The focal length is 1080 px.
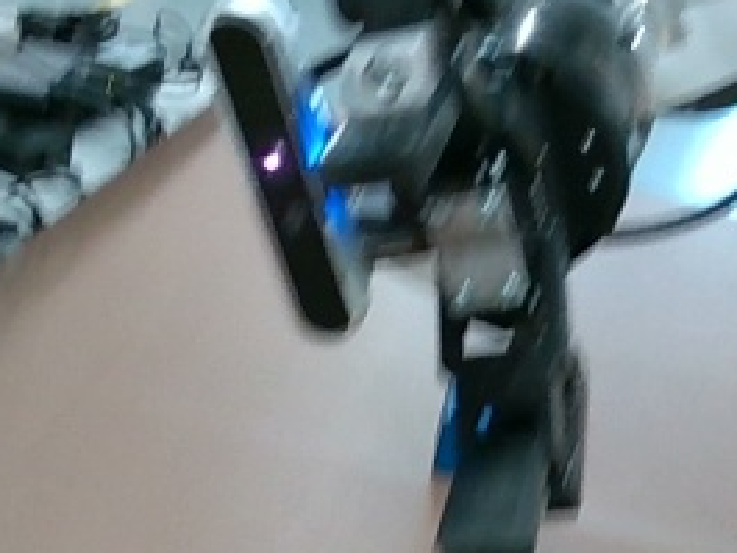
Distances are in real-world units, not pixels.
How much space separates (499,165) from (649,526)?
504 millimetres

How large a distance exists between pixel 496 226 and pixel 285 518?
407 mm

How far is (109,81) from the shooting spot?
1272mm

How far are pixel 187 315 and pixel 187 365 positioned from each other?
8.5 centimetres

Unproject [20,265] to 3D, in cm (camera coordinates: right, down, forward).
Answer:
(-30.5, -0.9, 96.4)

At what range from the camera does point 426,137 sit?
1.101 ft

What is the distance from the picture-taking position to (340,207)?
35.3 centimetres

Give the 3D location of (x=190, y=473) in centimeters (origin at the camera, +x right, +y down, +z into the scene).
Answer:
(-12.2, 13.6, 74.3)

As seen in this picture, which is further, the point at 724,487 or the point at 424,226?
the point at 724,487

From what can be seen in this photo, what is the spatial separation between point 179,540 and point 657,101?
0.422m

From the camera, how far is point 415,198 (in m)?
0.343

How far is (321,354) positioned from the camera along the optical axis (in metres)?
0.924

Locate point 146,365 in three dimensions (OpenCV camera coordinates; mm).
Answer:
(-174, 71, 855)

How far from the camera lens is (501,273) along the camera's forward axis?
0.374 metres

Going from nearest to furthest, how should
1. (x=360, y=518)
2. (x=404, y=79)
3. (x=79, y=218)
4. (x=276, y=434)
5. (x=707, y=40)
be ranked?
(x=404, y=79)
(x=707, y=40)
(x=360, y=518)
(x=276, y=434)
(x=79, y=218)

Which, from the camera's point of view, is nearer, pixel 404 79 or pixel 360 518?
pixel 404 79

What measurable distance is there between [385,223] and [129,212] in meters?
0.794

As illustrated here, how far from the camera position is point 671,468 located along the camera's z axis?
0.859m

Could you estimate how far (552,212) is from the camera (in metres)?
0.381

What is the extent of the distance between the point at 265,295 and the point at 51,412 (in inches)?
10.67

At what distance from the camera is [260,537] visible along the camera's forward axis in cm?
69.6

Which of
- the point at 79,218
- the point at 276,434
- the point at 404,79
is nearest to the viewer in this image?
the point at 404,79

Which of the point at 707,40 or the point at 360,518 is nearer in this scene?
the point at 707,40
